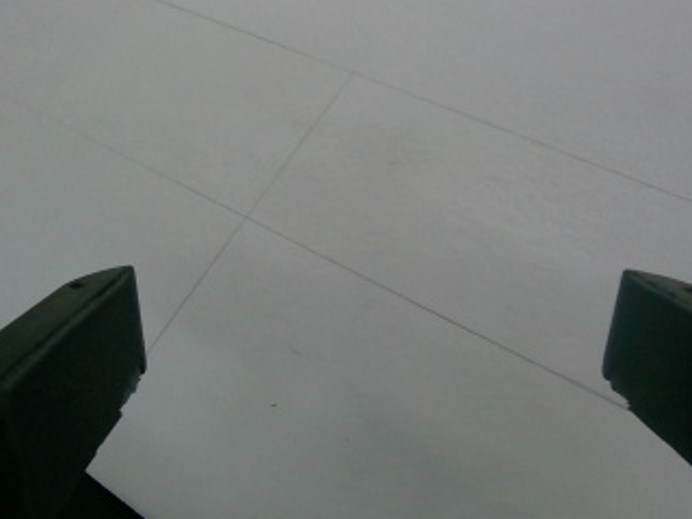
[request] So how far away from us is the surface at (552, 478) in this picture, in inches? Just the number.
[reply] 6.1
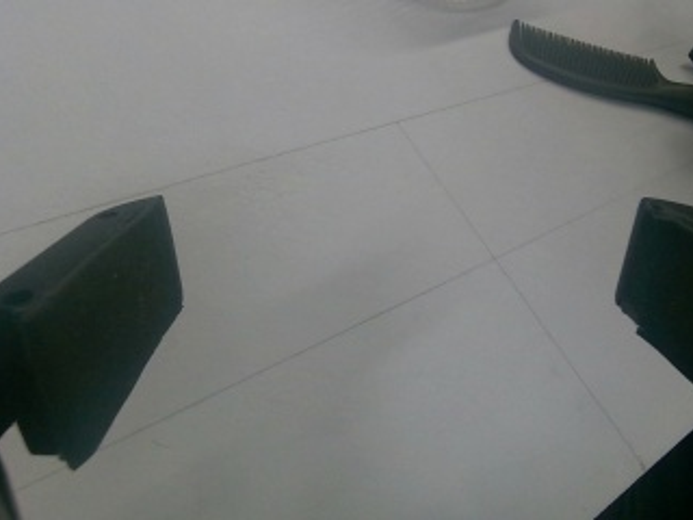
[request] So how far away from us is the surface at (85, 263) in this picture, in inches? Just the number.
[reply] 2.7
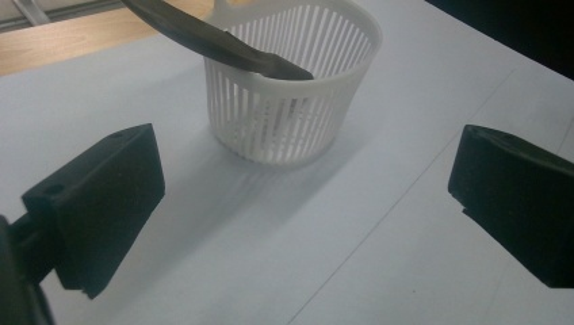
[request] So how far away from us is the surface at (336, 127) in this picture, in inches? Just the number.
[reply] 9.6
